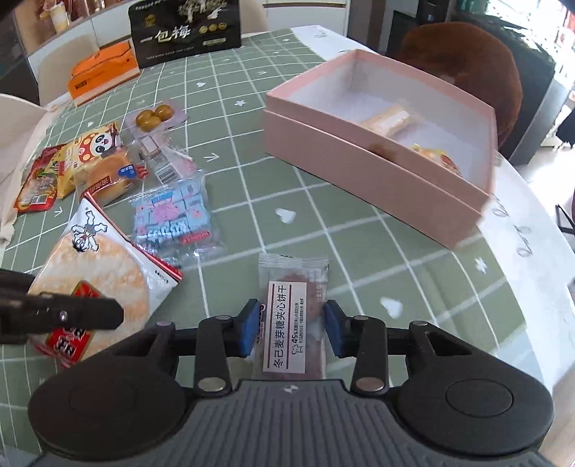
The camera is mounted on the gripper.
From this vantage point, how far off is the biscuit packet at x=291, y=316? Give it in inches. It's about 5 inches away.
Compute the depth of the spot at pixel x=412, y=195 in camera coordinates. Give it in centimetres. The depth is 19 centimetres.
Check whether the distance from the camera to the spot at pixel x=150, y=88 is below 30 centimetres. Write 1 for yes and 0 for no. 0
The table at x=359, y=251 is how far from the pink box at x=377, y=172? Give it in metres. Best guess: 0.06 metres.
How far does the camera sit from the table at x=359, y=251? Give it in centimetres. Estimated at 20 centimetres.
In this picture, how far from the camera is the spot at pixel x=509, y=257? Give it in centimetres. The depth is 20 centimetres.
